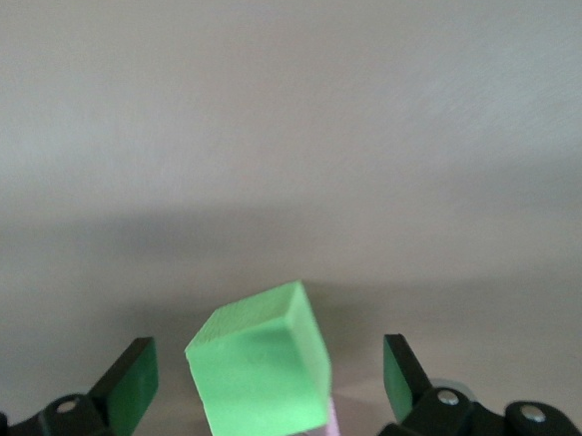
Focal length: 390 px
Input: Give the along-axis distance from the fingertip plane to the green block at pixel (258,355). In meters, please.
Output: 0.008m
